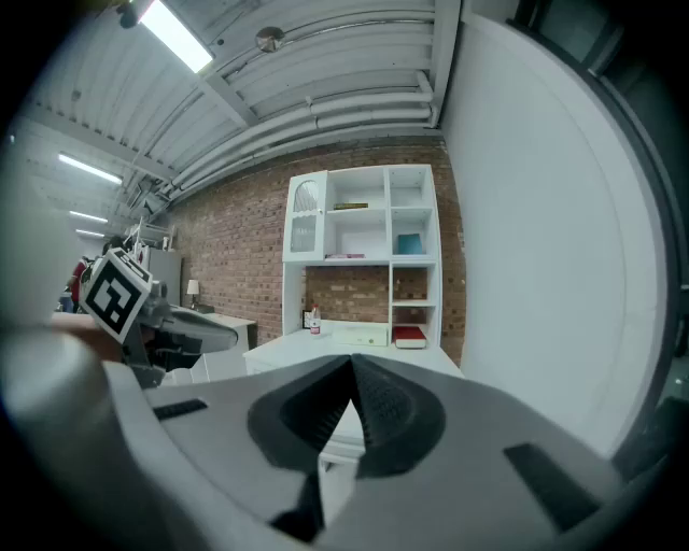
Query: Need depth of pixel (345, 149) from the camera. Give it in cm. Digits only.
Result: 141.0
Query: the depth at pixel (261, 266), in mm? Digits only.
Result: 1496
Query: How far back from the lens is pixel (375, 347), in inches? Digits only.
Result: 35.2
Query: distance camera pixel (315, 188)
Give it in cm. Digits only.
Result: 105.9
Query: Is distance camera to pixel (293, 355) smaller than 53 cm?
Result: no
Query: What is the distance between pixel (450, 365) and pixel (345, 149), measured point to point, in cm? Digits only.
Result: 192.9
